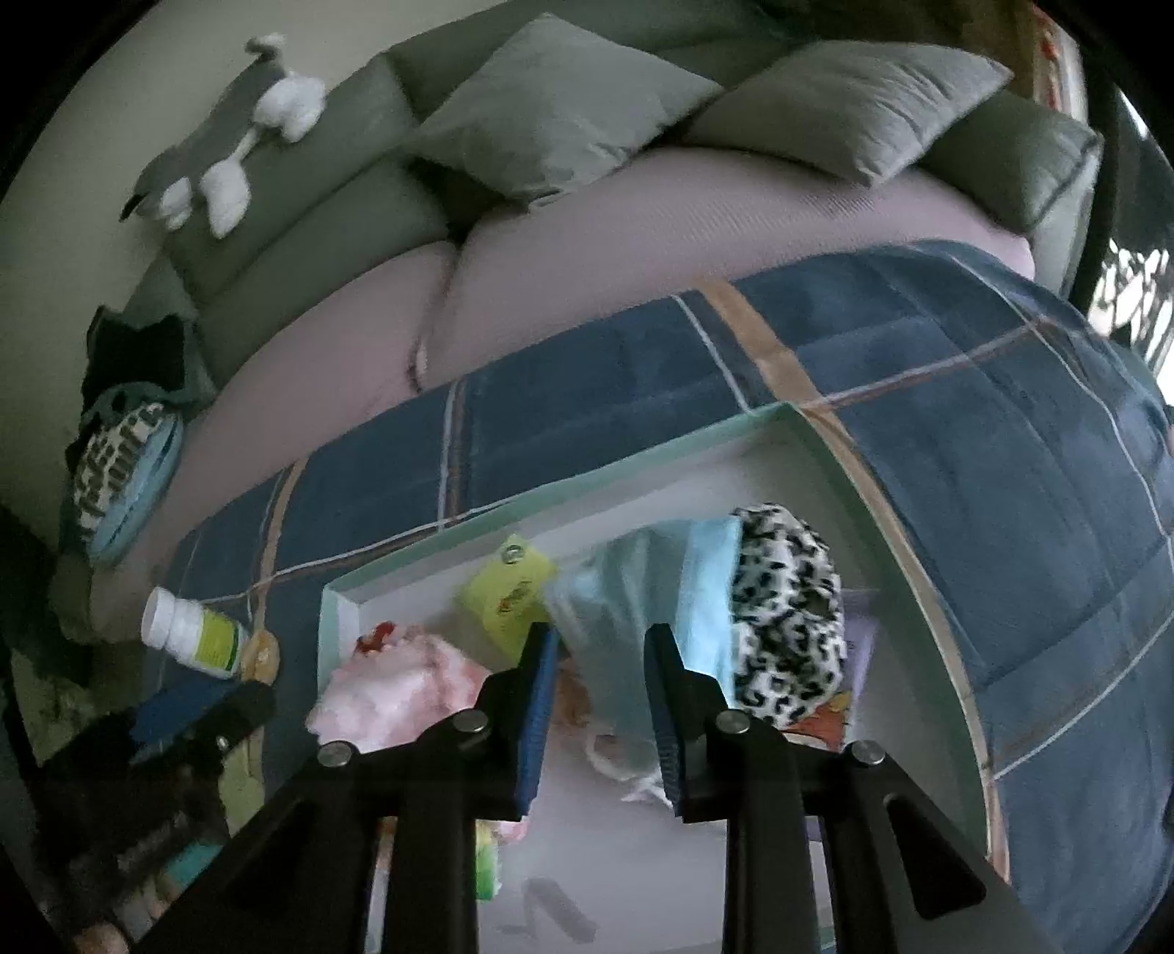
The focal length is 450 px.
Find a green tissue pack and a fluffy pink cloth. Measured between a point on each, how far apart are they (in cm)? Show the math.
Green tissue pack: at (509, 591), depth ~ 20.3 cm
Fluffy pink cloth: at (396, 693), depth ~ 17.5 cm
Gap in the image plane ~ 6.5 cm
Depth gap = 20.3 - 17.5 = 2.8 cm
Distance = sqrt(gap in the image plane**2 + depth gap**2) = sqrt(6.5**2 + 2.8**2) = 7.1 cm
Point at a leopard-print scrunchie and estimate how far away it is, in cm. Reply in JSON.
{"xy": [789, 624], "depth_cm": 13.7}
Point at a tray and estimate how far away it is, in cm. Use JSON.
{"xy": [893, 660], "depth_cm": 15.0}
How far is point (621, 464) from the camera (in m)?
0.22
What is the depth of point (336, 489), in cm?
33.7
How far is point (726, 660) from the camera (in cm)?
12.8
